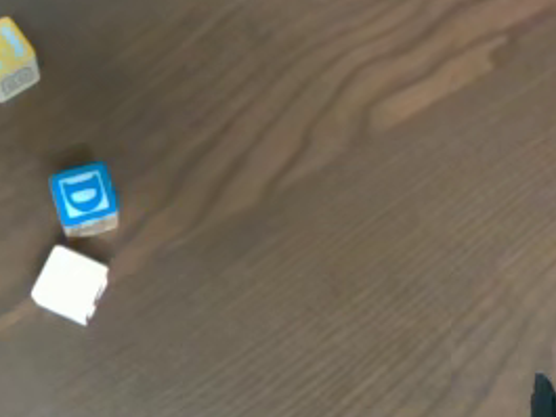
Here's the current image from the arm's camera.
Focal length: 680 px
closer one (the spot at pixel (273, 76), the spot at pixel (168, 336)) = The spot at pixel (168, 336).
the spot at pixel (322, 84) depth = 44.9 centimeters.
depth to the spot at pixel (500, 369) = 41.2 centimeters.
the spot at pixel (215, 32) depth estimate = 44.6 centimeters.
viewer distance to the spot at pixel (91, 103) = 41.2 centimeters.
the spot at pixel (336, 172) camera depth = 43.1 centimeters.
